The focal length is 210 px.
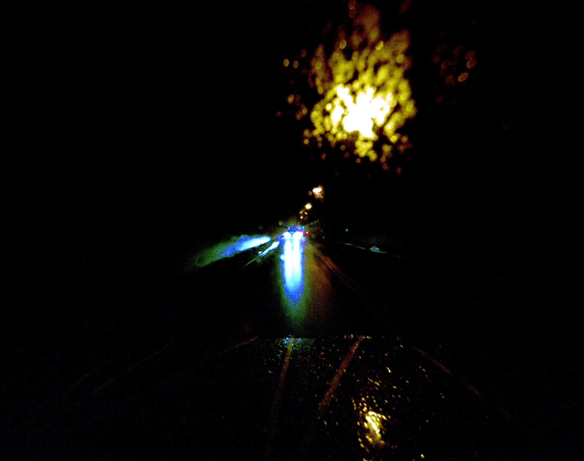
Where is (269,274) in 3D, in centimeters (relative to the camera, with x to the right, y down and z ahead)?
(-90, 162, 790)

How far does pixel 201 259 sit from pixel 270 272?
8.85 ft

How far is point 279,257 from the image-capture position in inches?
499

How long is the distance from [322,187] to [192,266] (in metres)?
12.2

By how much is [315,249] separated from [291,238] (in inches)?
703

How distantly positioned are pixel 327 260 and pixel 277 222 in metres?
32.0

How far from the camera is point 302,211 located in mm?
36628

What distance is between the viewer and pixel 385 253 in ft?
39.8

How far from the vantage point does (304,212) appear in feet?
127

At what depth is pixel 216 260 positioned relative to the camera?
9129 millimetres

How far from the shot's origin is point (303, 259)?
11483 millimetres

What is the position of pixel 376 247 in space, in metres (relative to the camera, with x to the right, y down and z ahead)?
(6.29, 1.13, 15.41)

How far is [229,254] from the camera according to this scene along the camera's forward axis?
35.9 ft

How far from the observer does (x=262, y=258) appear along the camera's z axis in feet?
40.6

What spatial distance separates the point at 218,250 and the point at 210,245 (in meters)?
1.01

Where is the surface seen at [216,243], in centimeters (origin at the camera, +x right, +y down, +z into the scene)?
(-356, 52, 948)

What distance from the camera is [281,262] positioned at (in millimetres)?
11108
